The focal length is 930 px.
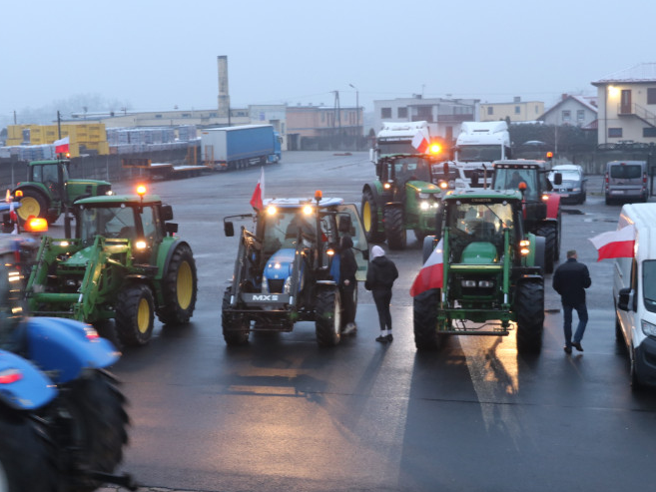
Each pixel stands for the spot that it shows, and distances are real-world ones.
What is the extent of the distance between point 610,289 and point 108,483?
44.8ft

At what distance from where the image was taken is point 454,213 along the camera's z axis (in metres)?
15.1

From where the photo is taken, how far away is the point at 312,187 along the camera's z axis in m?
47.2

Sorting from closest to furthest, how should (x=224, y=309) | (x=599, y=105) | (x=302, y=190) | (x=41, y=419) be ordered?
(x=41, y=419) < (x=224, y=309) < (x=302, y=190) < (x=599, y=105)

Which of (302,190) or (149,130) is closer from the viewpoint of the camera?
(302,190)

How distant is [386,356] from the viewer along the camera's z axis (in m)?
13.4

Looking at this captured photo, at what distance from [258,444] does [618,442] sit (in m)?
3.72

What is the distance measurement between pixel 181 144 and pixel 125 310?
55.4 m

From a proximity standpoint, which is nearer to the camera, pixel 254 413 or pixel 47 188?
pixel 254 413

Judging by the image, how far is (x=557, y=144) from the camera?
2664 inches

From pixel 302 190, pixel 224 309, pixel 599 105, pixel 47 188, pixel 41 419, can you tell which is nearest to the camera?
pixel 41 419

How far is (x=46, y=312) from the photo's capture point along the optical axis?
13260 mm

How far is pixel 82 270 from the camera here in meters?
14.0

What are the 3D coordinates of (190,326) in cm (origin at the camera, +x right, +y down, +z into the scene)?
(-233, 137, 1566)

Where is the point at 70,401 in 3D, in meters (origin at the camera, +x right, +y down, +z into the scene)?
(-2.11, 1.28, 7.57)

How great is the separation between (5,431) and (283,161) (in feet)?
232

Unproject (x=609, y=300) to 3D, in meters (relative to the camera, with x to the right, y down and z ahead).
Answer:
(5.34, 1.04, 17.73)

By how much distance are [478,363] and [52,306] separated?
616 cm

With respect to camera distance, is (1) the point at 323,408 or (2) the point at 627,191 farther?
(2) the point at 627,191

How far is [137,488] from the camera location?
25.7ft

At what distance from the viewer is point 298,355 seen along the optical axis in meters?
13.5

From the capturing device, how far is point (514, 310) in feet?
43.9

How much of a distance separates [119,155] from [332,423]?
50.1 m
